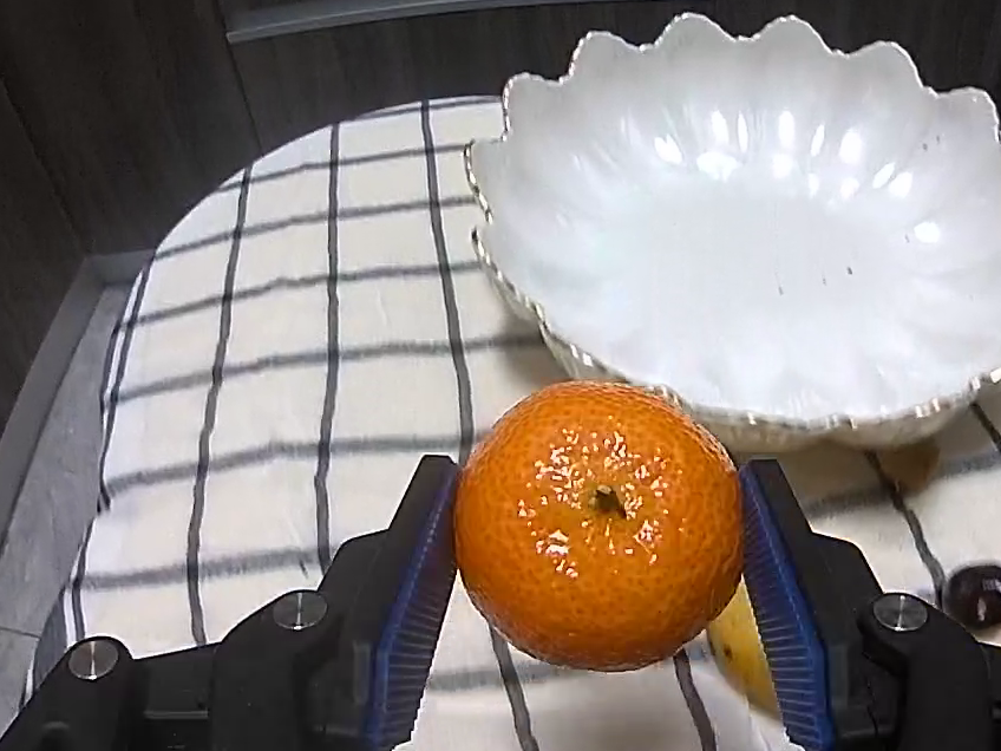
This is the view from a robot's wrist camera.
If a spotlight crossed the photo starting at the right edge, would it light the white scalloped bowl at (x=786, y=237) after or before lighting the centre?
before

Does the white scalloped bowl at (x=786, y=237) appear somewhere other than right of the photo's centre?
no

